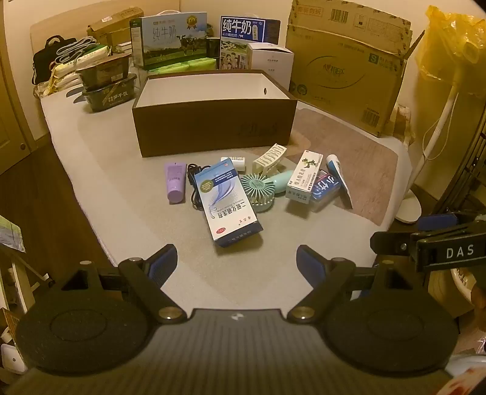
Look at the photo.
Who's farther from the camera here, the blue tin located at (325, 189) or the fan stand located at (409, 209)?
Farther: the fan stand

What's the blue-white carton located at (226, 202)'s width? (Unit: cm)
Roughly 6.4 centimetres.

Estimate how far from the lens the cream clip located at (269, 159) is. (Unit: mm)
The camera is 416 millimetres from the cream clip located at (269, 159).

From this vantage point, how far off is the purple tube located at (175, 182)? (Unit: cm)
Somewhere near 38.1 centimetres.

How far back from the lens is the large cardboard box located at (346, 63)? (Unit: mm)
Its depth is about 554 millimetres.

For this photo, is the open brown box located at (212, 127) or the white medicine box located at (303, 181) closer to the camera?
Should be the white medicine box.

